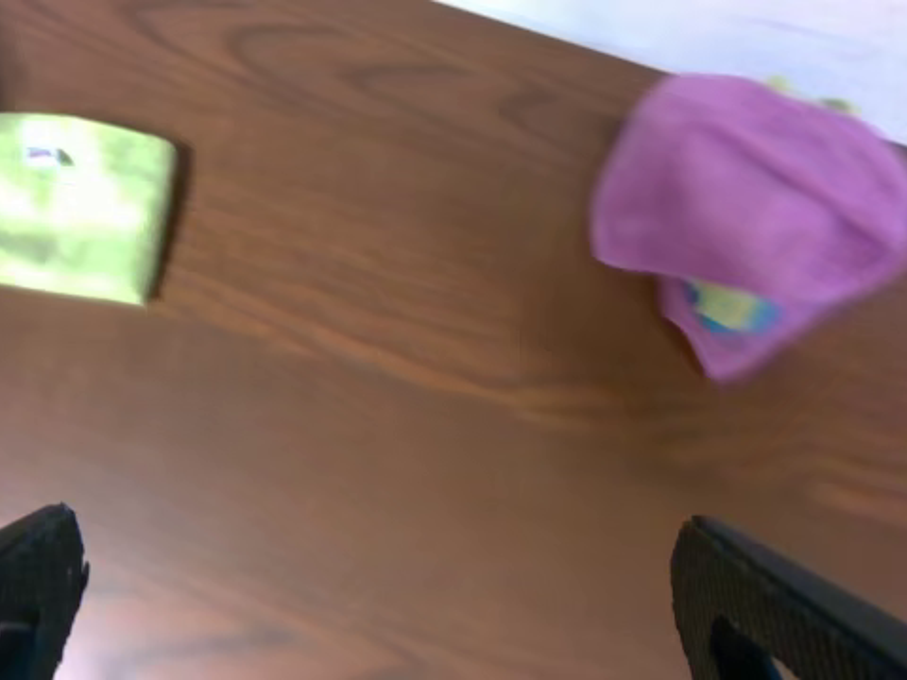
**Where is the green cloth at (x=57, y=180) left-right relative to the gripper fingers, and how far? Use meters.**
My estimate is 0.225 meters left.

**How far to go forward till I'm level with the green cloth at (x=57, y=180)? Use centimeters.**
36.4 centimeters more.

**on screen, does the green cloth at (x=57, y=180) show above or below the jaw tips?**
In the image, the green cloth at (x=57, y=180) is above the jaw tips.

